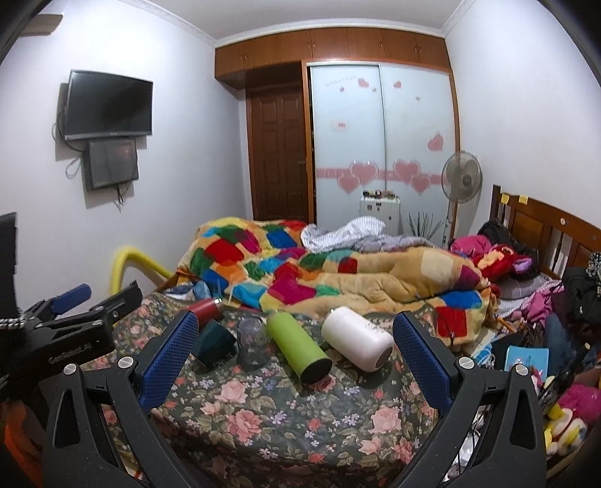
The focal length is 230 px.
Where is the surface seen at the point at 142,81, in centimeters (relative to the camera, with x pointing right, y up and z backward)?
(-104.3, 116.1, -103.6)

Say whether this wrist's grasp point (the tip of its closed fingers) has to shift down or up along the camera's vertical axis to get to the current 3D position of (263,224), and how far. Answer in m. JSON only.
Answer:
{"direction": "up", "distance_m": 0.179}

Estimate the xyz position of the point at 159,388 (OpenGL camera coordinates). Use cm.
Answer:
(-5.3, -5.6, -6.9)

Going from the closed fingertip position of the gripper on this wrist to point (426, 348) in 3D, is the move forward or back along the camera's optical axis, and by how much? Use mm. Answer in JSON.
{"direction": "back", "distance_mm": 48}

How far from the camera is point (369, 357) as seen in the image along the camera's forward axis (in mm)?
346

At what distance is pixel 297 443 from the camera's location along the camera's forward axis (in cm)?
25.9

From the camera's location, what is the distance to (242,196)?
3004mm

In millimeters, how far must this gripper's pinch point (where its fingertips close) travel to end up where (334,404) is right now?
306

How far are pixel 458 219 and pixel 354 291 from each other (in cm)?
188.4

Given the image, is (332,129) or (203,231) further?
(332,129)

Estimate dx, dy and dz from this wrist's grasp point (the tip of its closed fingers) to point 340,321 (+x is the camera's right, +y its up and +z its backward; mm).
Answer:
(87, -100, -286)

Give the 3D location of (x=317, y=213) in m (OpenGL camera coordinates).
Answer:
(0.253, 0.359, -2.345)

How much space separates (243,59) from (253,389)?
2792mm

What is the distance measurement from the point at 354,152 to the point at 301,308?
71.76 inches

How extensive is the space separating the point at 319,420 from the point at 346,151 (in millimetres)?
2185

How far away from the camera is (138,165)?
1.285m

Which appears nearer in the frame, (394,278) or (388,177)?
(394,278)

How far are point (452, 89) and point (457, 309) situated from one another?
226.0 centimetres

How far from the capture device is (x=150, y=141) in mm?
1353

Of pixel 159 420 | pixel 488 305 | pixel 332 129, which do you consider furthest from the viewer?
pixel 332 129

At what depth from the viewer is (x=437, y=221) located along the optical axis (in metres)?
2.003

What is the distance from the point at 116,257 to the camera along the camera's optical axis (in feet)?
3.818

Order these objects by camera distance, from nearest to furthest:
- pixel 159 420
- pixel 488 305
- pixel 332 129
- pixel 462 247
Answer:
pixel 159 420 < pixel 488 305 < pixel 462 247 < pixel 332 129

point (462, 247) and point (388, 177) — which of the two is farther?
point (388, 177)

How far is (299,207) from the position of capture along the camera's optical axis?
2.949 m

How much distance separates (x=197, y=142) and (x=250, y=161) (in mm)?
1045

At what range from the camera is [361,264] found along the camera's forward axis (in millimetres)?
882
